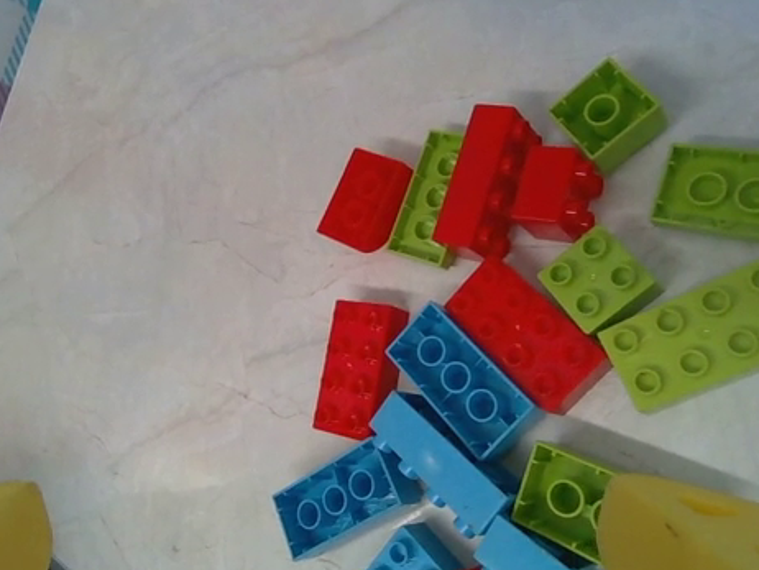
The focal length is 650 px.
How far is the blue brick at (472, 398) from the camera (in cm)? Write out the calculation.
Actual size ~ 6.6 cm
Opposite edges: (406, 329), (515, 443)
Size in the image = sqrt((515 - 406)**2 + (443 - 329)**2) = 158 px
Depth = focal length * actual size / size in the image = 650 * 6.6 / 158 = 27.2 cm
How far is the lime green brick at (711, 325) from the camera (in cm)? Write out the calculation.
Actual size ~ 3.2 cm
Opposite edges: (695, 288), (735, 376)
Size in the image = sqrt((735 - 695)**2 + (376 - 288)**2) = 97 px
Depth = focal length * actual size / size in the image = 650 * 3.2 / 97 = 21.4 cm
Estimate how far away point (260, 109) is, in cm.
41.5
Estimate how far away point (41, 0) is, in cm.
71.4
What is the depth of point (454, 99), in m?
0.328
